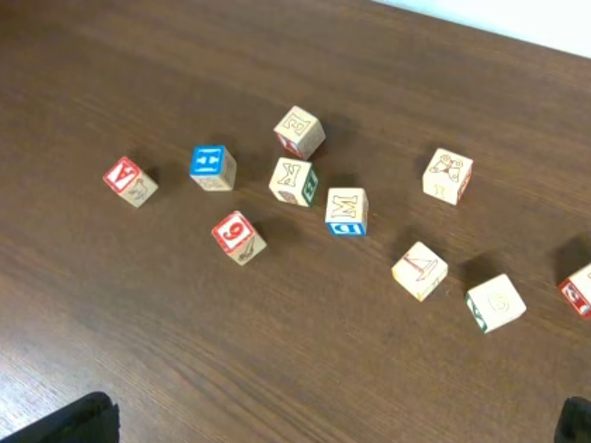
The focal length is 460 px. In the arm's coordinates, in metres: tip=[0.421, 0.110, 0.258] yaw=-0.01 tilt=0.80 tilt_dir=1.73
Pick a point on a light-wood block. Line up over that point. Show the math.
Light-wood block: pixel (131, 183)
Going straight down, the gripper lands at: (397, 420)
Error right in the picture ≈ -0.235 m
Error up in the picture ≈ 0.206 m
Picture right, in the arm's axes = (cos(yaw), sin(yaw)) = (cos(-0.01), sin(-0.01)) = (1.000, -0.010)
Picture up, in the arm's axes = (-sin(yaw), cos(yaw)) = (0.010, 1.000)
Move = error right * picture right + error up * picture up = -0.235 * (1.000, -0.010) + 0.206 * (0.010, 1.000) = (-0.233, 0.208) m
New position = tip + move = (0.421, 0.110) + (-0.233, 0.208) = (0.188, 0.318) m
Distance to move = sqrt((-0.233)^2 + 0.208^2) = 0.312 m
Lined up already (within 0.02 m)? 0.312 >= 0.02, so no
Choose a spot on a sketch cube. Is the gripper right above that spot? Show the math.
Sketch cube: pixel (446, 175)
Going straight down, the gripper lands at: (397, 420)
Error right in the picture ≈ 0.049 m
Error up in the picture ≈ 0.186 m
Picture right, in the arm's axes = (cos(yaw), sin(yaw)) = (cos(-0.01), sin(-0.01)) = (1.000, -0.010)
Picture up, in the arm's axes = (-sin(yaw), cos(yaw)) = (0.010, 1.000)
Move = error right * picture right + error up * picture up = 0.049 * (1.000, -0.010) + 0.186 * (0.010, 1.000) = (0.051, 0.186) m
New position = tip + move = (0.421, 0.110) + (0.051, 0.186) = (0.472, 0.296) m
Distance to move = sqrt(0.051^2 + 0.186^2) = 0.193 m
Lined up (within 0.02 m)? 0.193 >= 0.02, so no
